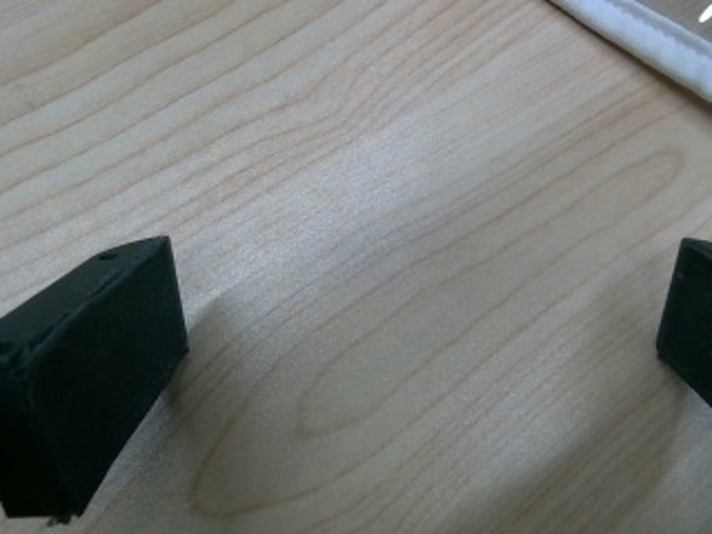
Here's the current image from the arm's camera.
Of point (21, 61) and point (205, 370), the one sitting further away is point (21, 61).
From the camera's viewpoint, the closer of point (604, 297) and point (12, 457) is point (12, 457).
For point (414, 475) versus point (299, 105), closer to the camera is point (414, 475).
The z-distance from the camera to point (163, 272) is 0.081 metres.
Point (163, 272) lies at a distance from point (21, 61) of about 0.091 metres.
